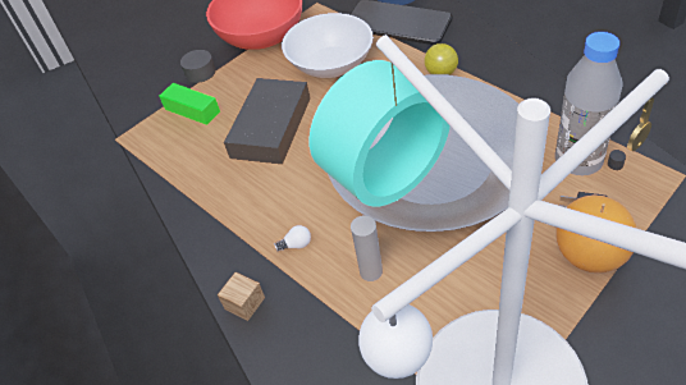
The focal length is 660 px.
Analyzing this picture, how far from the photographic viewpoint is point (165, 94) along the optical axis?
2.745 ft

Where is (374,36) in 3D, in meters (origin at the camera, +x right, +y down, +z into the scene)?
(0.044, -0.217, 0.904)

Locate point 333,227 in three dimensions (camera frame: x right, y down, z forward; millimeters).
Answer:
(-10, 36, 701)

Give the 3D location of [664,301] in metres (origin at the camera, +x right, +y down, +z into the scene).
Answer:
(0.298, 0.101, 0.596)

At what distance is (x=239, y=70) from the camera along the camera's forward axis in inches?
35.07

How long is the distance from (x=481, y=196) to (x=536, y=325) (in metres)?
0.160

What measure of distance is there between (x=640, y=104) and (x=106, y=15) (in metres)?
0.855

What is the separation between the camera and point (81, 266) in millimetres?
1789

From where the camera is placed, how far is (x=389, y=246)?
0.675m

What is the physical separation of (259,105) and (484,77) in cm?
28.5

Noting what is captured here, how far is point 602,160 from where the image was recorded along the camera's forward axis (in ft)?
2.272

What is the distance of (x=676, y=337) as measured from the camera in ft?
1.879

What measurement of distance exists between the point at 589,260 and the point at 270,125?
384mm

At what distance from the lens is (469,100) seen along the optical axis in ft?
2.555

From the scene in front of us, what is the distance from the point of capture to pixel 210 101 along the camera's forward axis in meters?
0.818

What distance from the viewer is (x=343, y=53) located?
0.882 meters
